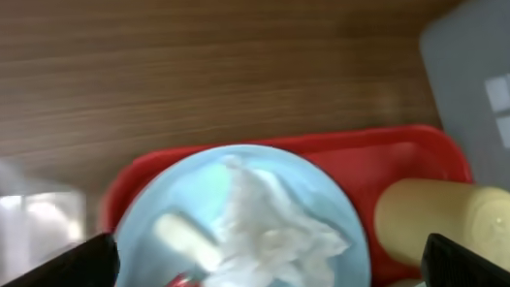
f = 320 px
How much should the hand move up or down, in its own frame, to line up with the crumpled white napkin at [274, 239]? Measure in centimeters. 11 centimeters down
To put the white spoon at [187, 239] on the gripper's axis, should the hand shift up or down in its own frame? Down
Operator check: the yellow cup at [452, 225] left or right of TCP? Right
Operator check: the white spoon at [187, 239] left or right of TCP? Left
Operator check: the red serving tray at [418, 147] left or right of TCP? Right
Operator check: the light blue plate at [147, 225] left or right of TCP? Left
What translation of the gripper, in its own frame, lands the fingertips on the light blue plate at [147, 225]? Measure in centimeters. 9 centimeters left; 8 centimeters down; 10 centimeters forward
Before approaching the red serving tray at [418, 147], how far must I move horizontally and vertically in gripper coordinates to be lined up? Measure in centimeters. 13 centimeters right; 6 centimeters down
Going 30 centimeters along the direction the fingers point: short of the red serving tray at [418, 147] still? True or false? False
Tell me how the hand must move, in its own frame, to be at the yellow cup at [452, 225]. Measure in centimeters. 11 centimeters right; 6 centimeters down; 8 centimeters forward
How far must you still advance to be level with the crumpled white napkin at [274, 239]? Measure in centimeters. 12 centimeters
